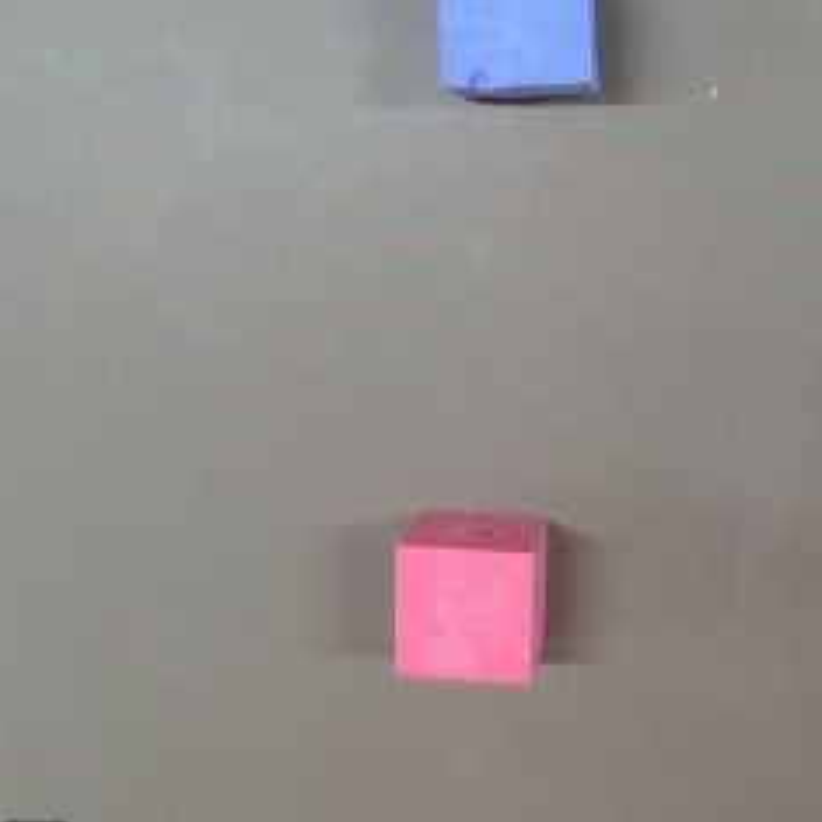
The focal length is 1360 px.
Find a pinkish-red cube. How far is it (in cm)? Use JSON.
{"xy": [477, 603], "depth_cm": 57.8}
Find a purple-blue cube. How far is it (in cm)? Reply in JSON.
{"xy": [519, 19], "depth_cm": 54.0}
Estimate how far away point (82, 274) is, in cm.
62.8
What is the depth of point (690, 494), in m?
0.624
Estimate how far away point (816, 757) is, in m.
0.639
